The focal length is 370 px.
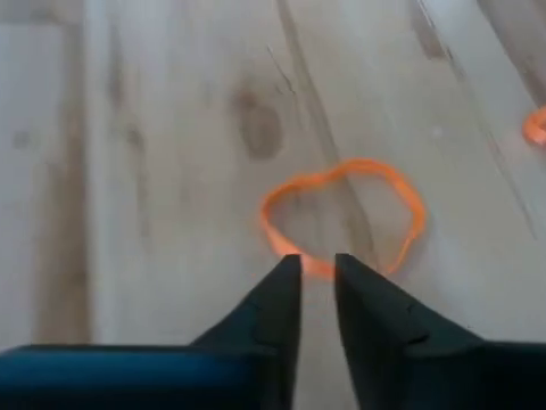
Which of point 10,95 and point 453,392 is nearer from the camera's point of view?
point 453,392

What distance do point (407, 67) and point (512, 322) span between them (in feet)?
0.42

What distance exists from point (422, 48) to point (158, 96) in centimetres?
13.9

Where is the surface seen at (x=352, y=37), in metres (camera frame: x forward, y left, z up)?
(0.186, -0.040, 0.086)

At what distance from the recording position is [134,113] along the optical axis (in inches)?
5.71

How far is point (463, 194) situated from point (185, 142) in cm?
12.0

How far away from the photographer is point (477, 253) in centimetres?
14.7

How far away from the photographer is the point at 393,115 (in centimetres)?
17.0

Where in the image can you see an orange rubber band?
(342, 216)

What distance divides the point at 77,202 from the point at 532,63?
0.24 metres

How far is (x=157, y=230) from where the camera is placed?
5.03 inches

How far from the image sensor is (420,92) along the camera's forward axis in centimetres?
17.9

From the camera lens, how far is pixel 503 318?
137 mm

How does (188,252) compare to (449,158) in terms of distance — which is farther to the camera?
(449,158)

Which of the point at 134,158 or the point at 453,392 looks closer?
the point at 453,392

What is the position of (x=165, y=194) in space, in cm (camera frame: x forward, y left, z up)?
(13.4, 3.8, 0.4)

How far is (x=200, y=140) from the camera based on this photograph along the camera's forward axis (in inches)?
5.72

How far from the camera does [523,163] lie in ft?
0.57
